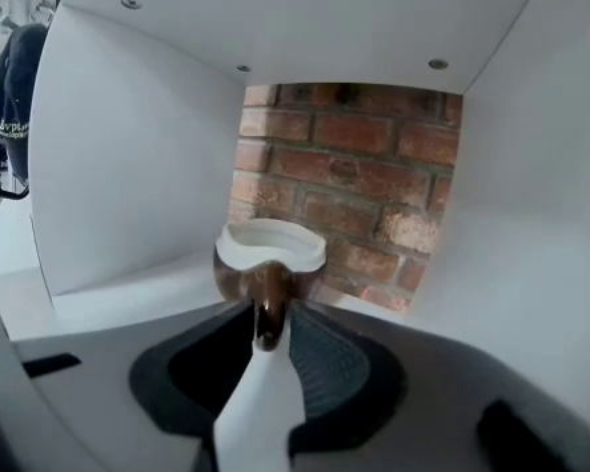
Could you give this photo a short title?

Reaching for a Two-Tone Mug

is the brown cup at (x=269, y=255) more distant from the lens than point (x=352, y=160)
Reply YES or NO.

NO

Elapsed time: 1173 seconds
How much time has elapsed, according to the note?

The elapsed time is 1173 seconds.

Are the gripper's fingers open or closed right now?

The gripper looks open, with a gap between its two dark fingers.

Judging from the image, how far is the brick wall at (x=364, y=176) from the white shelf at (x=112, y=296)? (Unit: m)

0.322

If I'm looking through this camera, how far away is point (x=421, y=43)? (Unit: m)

0.086

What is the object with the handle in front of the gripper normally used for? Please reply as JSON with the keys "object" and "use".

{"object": "mug", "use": "holding drinks"}

